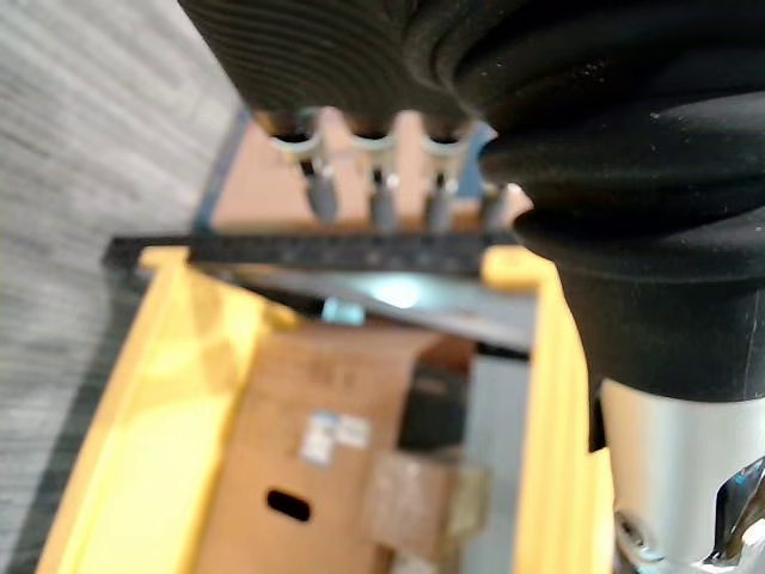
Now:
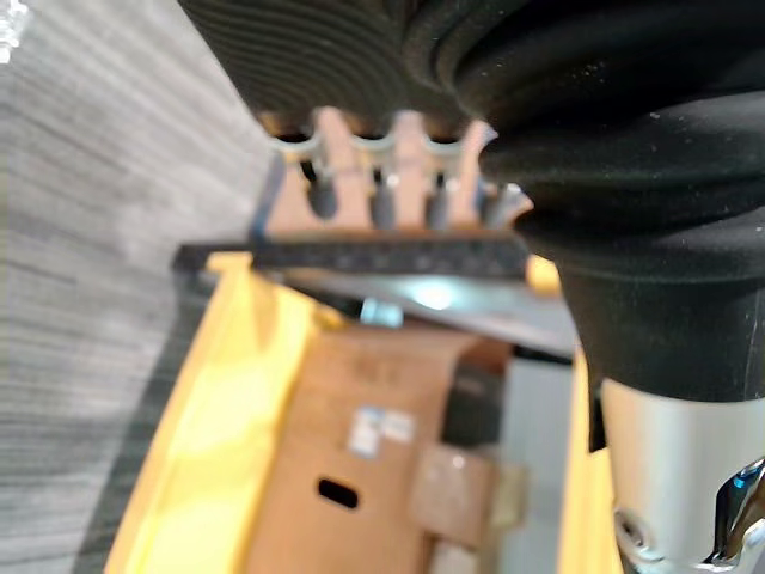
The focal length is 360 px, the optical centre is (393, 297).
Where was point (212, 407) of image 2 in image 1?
[145, 417]
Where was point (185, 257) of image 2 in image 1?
[118, 252]
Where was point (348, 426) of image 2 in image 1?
[300, 433]
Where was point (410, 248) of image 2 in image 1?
[360, 242]
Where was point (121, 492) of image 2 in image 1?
[48, 509]
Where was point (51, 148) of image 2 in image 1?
out of view
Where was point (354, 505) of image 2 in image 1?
[305, 517]
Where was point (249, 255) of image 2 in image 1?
[186, 249]
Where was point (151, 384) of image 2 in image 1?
[80, 391]
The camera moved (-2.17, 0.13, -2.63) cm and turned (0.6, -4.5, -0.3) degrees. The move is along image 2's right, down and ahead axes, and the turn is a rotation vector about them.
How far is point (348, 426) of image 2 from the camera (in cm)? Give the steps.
Match in image 1: (300, 433)
Lens distortion: small
Corrected for the turn = (300, 433) rotated by (-0.6, 4.5, 0.3) degrees = (329, 435)
Shift in x = 329 - 348 = -19 px
Pixels from centre = 329 - 393 = -64 px
Depth = (focal length · move right - pixels from centre · move ahead) / shift = (360 · (-2.17) - (-64) · (-2.63)) / (-19) = (-781.2 - 168.32) / (-19) = -949.52 / (-19) = 50.0 cm
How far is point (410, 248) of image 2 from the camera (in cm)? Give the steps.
Match in image 1: (360, 242)
Lens distortion: small
Corrected for the turn = (360, 242) rotated by (-0.6, 4.5, 0.3) degrees = (389, 246)
Shift in x = 389 - 410 = -21 px
Pixels from centre = 389 - 393 = -4 px
Depth = (focal length · move right - pixels from centre · move ahead) / shift = (360 · (-2.17) - (-4) · (-2.63)) / (-21) = (-781.2 - 10.52) / (-21) = -791.72 / (-21) = 37.7 cm
